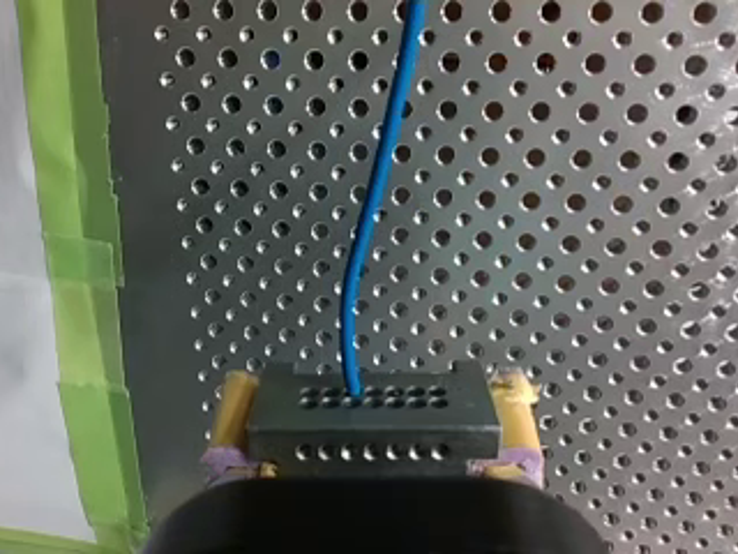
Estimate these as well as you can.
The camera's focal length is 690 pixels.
How far from pixel (492,93) is pixel (580,266)? (in mm) Leave out the unit. 92
Find which of pixel (160,412) and pixel (637,206) lies farther from the camera. pixel (160,412)
Pixel (536,282) — depth? (in mm) Leave out the unit. 337
From where the camera stands, is pixel (211,395) or pixel (492,93) closer? pixel (492,93)
Is pixel (580,266) out past 160 millimeters from the camera? True or false? true
Find the depth of pixel (713,255). (in mm) Leave out the unit. 317
Give me the direct distance from pixel (160,412) to pixel (713,255). (in mm) Leave out the unit. 304
